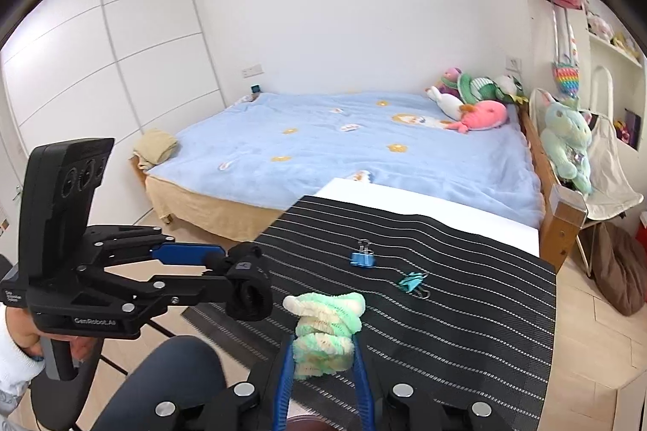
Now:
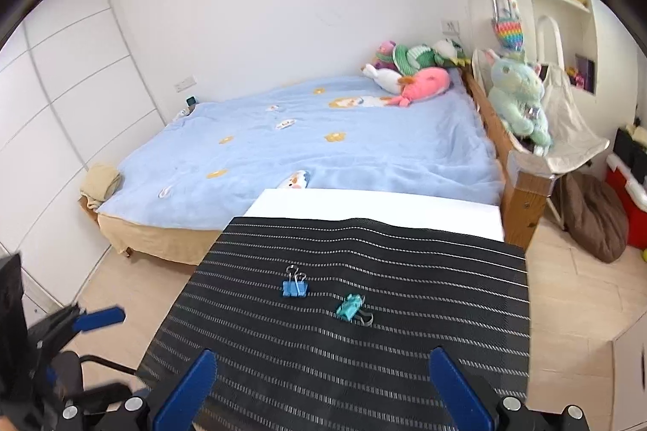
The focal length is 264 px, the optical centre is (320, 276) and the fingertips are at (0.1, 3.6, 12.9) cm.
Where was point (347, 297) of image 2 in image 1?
[409, 273]
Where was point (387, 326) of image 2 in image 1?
[440, 303]
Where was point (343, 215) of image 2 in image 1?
[408, 211]
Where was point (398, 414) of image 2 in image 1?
[441, 377]
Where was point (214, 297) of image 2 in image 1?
[284, 258]
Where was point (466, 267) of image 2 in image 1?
[509, 271]
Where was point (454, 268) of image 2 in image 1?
[499, 269]
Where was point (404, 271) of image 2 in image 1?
[457, 263]
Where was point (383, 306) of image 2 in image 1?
[438, 287]
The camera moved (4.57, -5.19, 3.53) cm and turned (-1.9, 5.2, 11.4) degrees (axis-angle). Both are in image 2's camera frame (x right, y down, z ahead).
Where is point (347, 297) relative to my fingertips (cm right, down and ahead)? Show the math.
Same point in image 1: (409, 273)
Lens distortion: small
Without the rotation = (409, 273) rotated by (1.9, -5.2, -11.4) degrees = (380, 250)
Parallax in y = 250 - 297 = -47 px
Pixels from centre = 250 - 276 = -26 px
Depth = (focal length · move down - pixels from centre · move ahead) / parallax = (264 · (-5.19) - (-26) · 3.53) / (-47) = (-1370.16 - (-91.78)) / (-47) = -1278.38 / (-47) = 27.2 cm
Right of the camera = (x - centre x) · depth / focal length = (347 - 320) · 27.2 / 264 = 2.8 cm
Down from the camera = (y - centre y) · depth / focal length = (297 - 276) · 27.2 / 264 = 2.2 cm
Offset = (right, down, depth) - fingertips = (2.8, 2.2, 27.2) - (0.1, 3.6, 12.9) = (2.7, -1.4, 14.3) cm
If I closed now, would that point be between the fingertips? no
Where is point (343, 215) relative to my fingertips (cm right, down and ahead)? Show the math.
Same point in image 1: (408, 211)
Lens distortion: too large to triangulate
Depth ≈ 35.6 cm
Right of the camera ≈ 3.2 cm
Down from the camera ≈ -8.5 cm
Offset = (right, down, depth) - fingertips = (3.2, -8.5, 35.6) - (0.1, 3.6, 12.9) = (3.1, -12.1, 22.7) cm
If I closed now, would that point be between the fingertips? no
